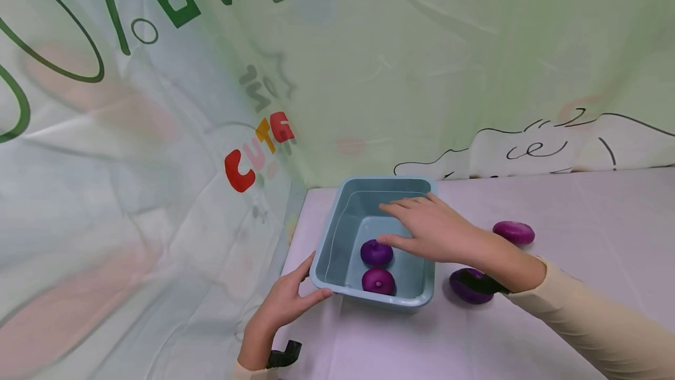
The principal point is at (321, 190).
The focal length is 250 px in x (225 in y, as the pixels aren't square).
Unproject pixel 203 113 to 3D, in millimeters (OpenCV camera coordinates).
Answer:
(-233, -169, 497)

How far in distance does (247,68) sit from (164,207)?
1.326ft

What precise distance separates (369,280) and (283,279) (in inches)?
7.96

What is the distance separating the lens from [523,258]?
295 mm

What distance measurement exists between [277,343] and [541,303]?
1.710 feet

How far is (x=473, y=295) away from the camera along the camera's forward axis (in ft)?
1.66

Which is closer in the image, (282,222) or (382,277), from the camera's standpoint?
(382,277)

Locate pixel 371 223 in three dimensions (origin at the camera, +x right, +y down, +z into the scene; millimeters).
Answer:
(147, 105, 748)

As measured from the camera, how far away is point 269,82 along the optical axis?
0.60 meters

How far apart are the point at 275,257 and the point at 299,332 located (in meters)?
0.21

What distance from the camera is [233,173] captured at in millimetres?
560

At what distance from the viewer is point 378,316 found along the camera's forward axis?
22.69 inches

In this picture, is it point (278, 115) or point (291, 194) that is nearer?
point (278, 115)

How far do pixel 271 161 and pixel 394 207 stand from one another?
1.287 ft

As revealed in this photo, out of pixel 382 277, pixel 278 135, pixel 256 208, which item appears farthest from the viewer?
pixel 278 135

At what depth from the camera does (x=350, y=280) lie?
63.8cm

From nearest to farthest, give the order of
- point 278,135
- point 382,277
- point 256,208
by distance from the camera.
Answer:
point 382,277
point 256,208
point 278,135

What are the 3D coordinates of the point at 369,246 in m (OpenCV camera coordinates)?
(0.119, 0.154, 0.632)

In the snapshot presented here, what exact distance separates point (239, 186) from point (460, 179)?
2.087ft

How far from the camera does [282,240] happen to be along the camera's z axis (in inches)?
29.41

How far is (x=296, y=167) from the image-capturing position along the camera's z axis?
0.82m

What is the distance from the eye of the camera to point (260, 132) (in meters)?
0.65
